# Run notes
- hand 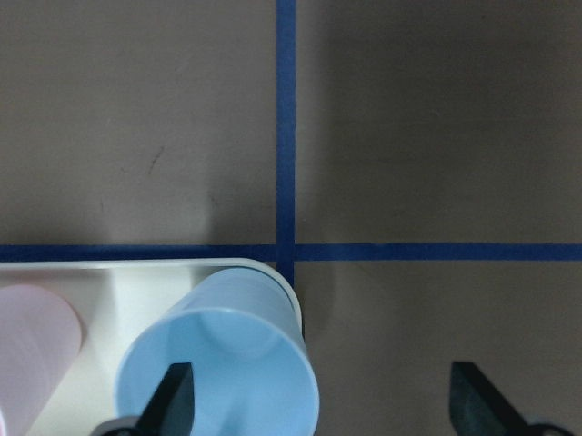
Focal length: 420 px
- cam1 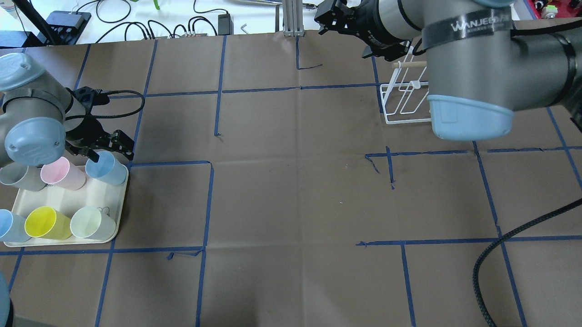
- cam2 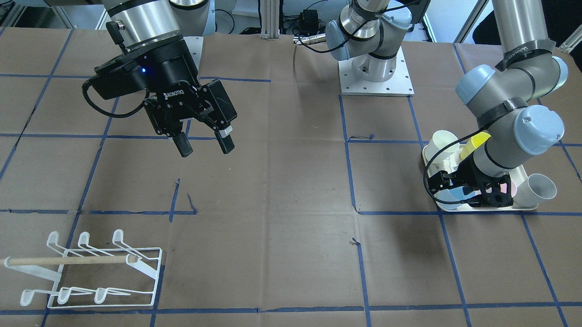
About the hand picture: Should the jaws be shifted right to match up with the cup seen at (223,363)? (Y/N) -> N
